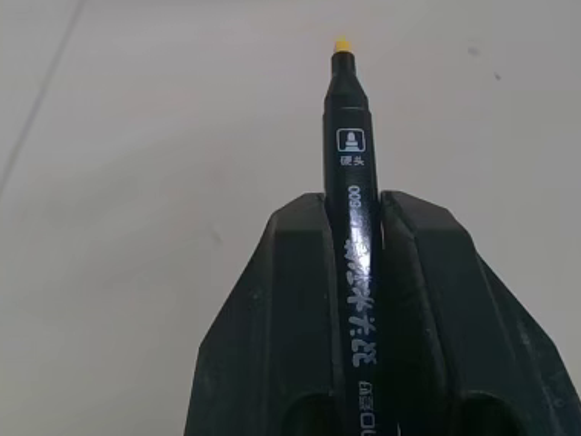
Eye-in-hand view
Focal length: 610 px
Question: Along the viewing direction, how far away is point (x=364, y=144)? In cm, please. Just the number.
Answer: 9.8

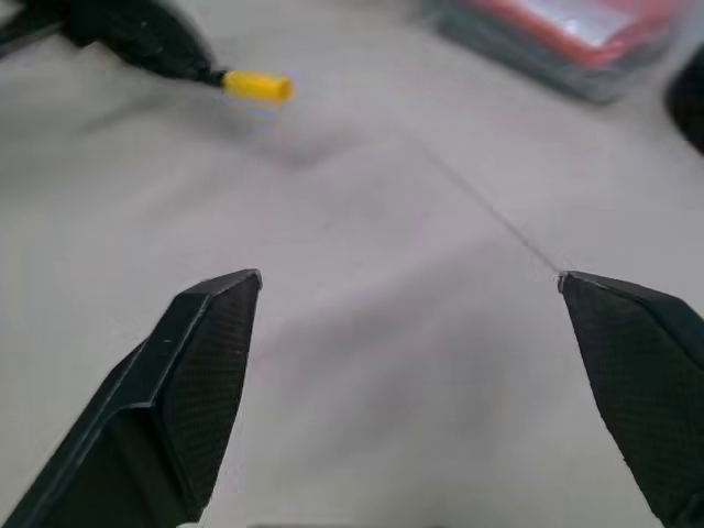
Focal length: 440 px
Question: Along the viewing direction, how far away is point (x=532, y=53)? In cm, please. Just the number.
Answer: 39.8

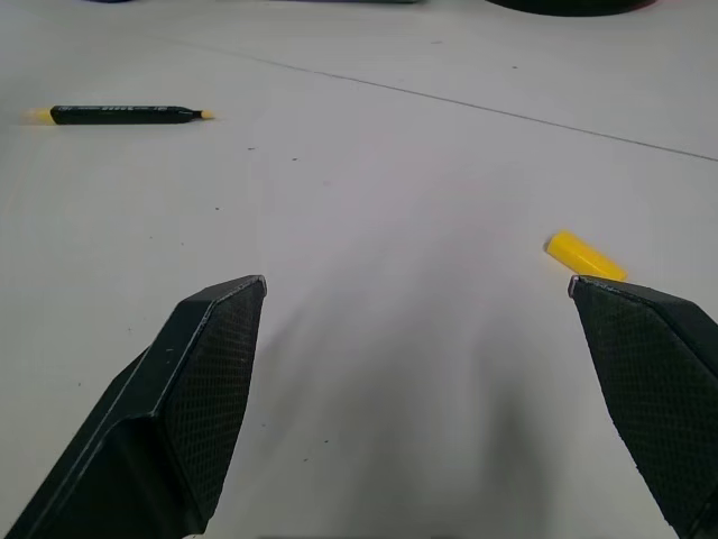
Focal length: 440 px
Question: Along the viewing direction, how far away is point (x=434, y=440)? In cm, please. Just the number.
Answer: 14.6

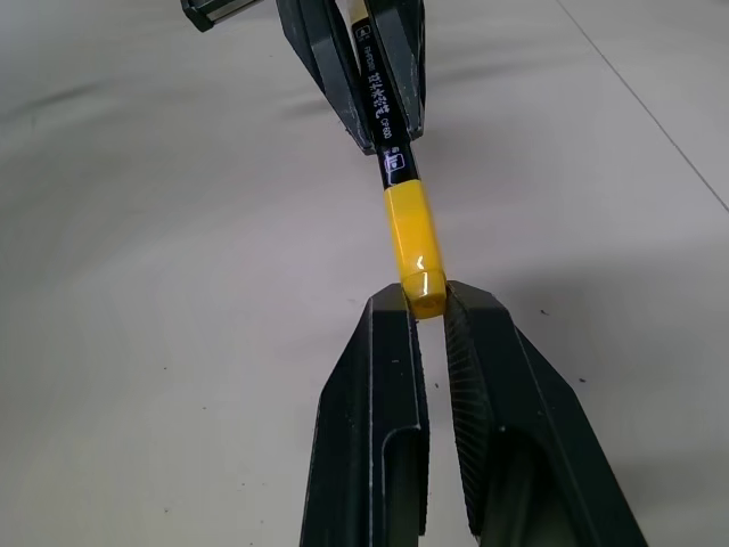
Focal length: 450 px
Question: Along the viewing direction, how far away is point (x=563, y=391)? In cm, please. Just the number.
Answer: 6.6

